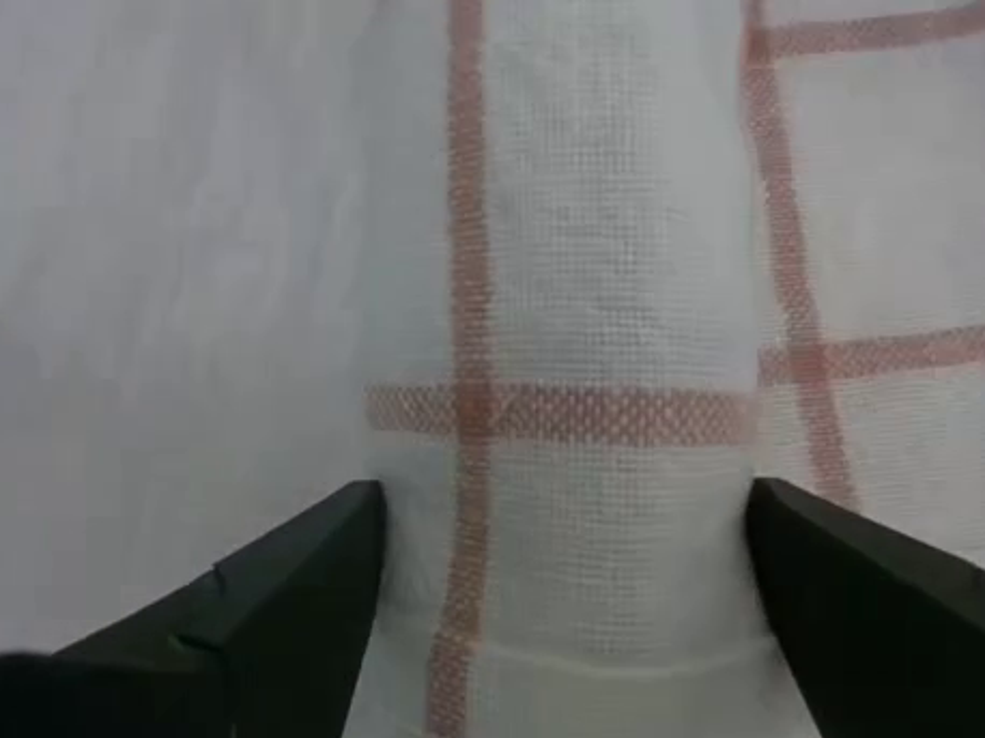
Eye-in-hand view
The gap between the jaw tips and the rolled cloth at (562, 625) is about 1.8 centimetres.
